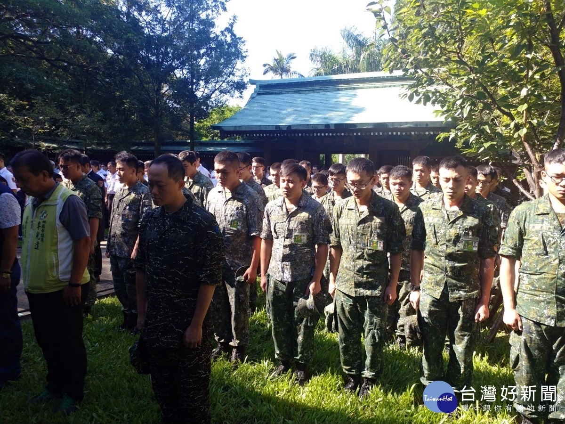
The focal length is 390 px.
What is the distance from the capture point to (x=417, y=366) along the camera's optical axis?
148 inches

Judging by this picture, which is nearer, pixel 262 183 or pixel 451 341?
pixel 451 341

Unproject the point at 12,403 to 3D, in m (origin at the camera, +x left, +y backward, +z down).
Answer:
(2.15, -3.10, 1.52)

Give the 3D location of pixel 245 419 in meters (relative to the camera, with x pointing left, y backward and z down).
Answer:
(0.29, -3.05, 1.63)

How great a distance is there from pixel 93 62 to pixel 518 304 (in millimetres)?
16491

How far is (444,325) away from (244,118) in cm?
1266

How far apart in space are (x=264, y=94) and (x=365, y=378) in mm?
15910

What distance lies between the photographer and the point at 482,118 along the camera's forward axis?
4312 millimetres

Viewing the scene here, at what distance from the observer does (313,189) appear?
5762 mm

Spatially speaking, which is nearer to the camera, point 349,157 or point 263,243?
point 263,243

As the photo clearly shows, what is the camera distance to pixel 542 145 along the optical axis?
436 cm

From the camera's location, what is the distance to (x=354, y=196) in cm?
336

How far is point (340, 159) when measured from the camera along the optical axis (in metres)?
32.0

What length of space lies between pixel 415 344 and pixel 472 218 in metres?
1.72

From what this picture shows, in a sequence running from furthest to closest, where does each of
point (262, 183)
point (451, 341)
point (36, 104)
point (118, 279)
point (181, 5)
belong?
point (181, 5) > point (36, 104) > point (262, 183) > point (118, 279) > point (451, 341)

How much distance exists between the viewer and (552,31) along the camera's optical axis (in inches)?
135

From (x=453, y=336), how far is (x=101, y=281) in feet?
18.0

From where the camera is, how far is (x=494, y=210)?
10.8 feet

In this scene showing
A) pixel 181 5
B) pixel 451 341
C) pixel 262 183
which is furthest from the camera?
pixel 181 5

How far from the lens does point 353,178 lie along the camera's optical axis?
324 centimetres

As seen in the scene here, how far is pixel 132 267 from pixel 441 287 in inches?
123

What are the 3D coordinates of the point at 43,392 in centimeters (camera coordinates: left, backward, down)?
(195, -318, 147)

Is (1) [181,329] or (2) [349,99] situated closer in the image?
(1) [181,329]
